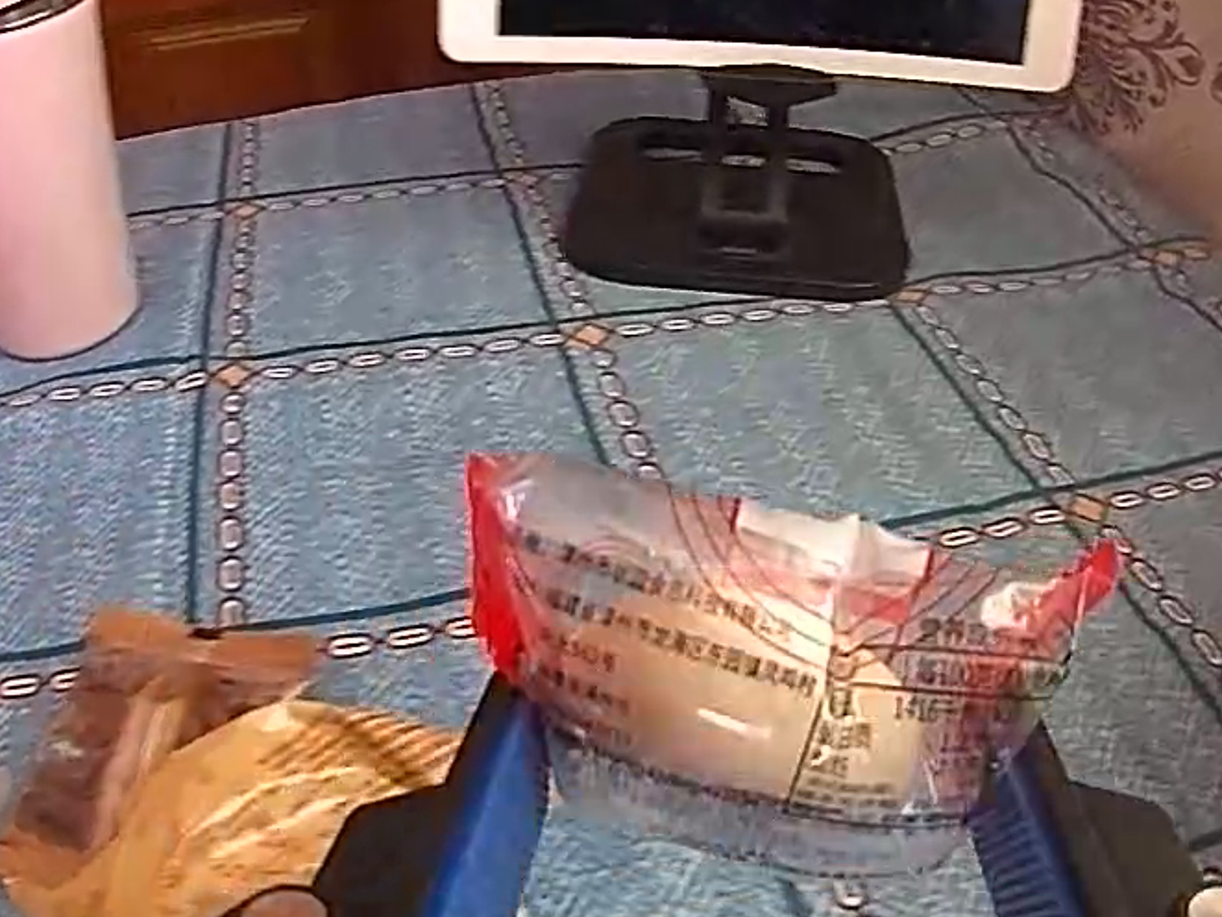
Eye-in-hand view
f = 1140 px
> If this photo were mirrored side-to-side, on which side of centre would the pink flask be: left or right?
right
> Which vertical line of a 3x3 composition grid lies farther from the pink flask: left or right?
right
